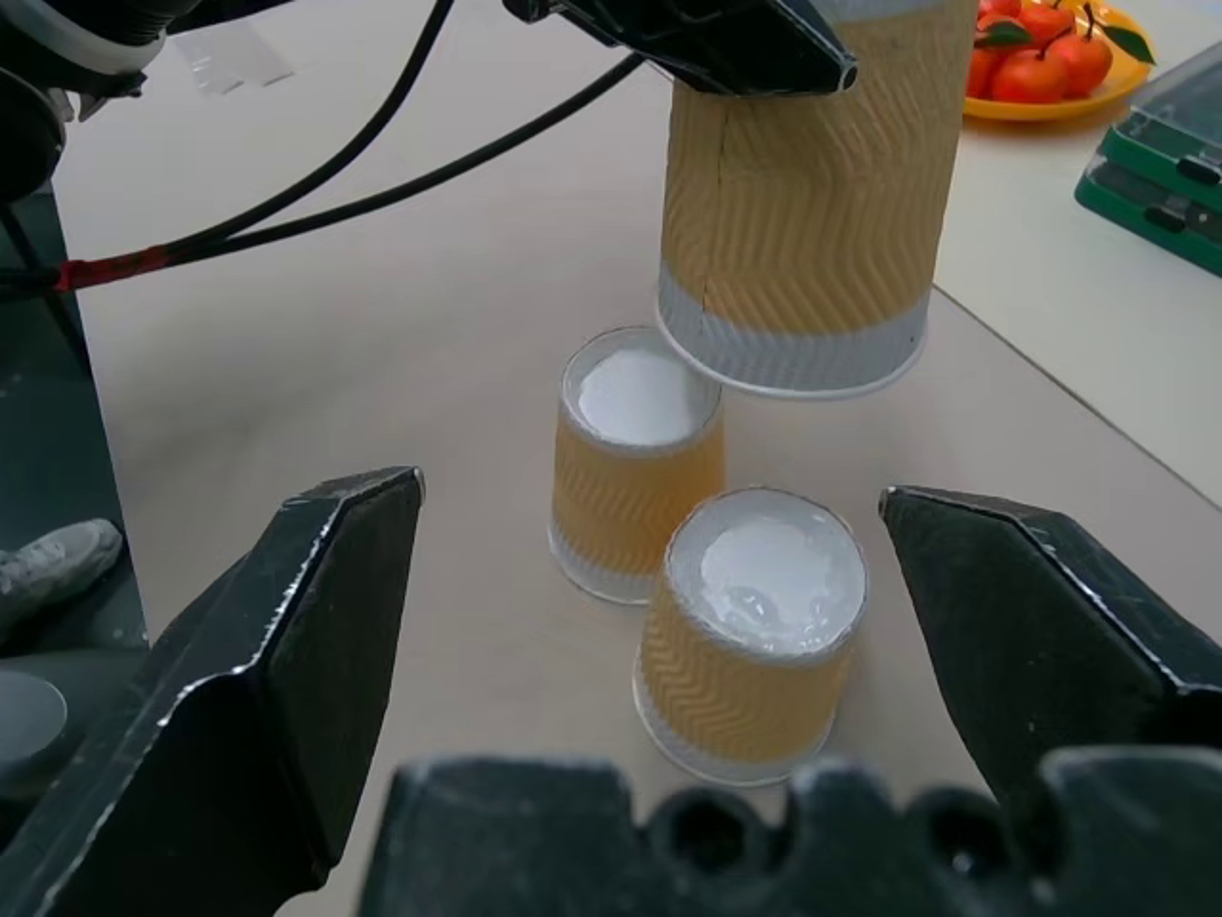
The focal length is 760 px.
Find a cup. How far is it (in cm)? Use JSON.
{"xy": [638, 428], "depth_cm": 23.1}
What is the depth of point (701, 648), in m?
0.197
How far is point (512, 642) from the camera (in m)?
0.273
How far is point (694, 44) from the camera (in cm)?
13.2
